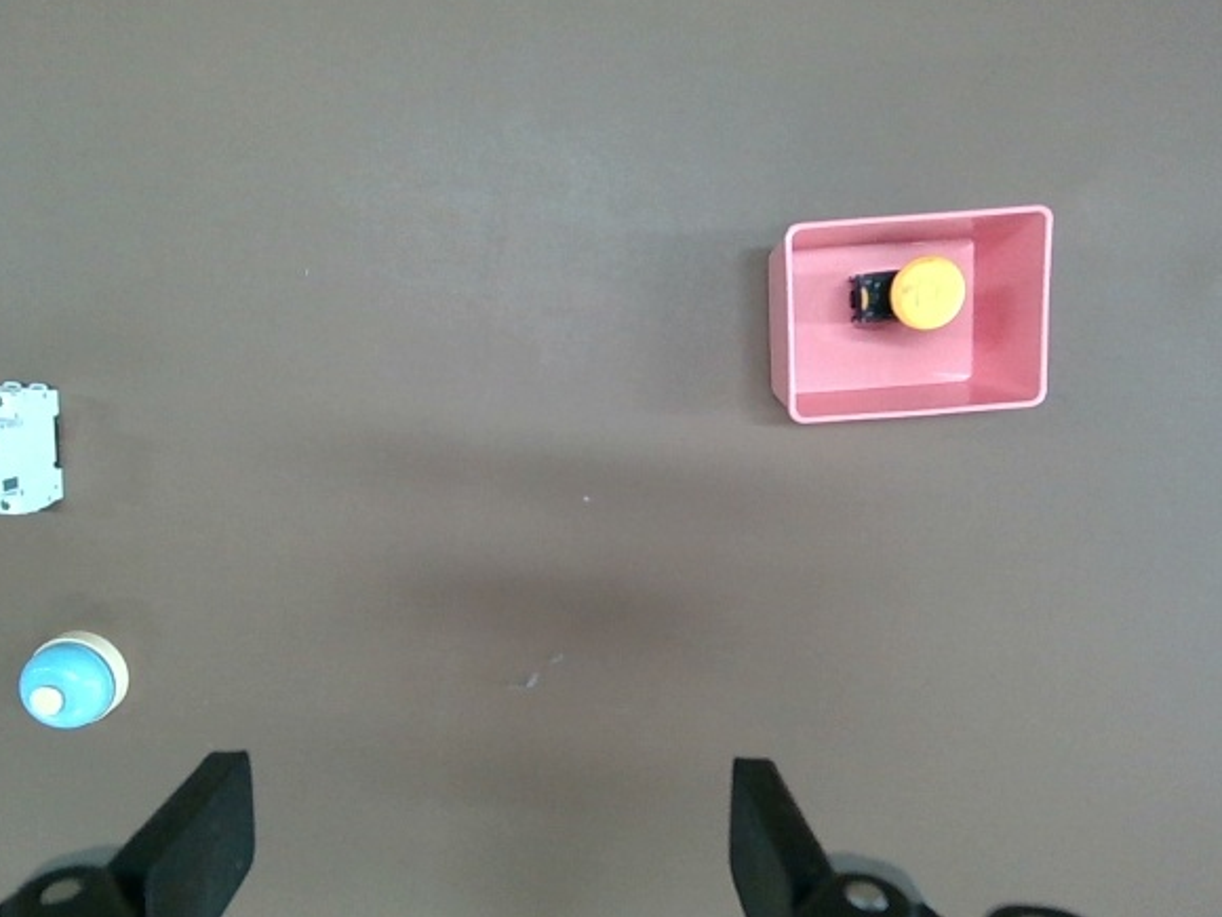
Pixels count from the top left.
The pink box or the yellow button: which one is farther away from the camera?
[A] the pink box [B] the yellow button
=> A
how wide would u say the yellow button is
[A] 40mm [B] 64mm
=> A
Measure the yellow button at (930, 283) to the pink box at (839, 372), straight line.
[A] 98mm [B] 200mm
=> A
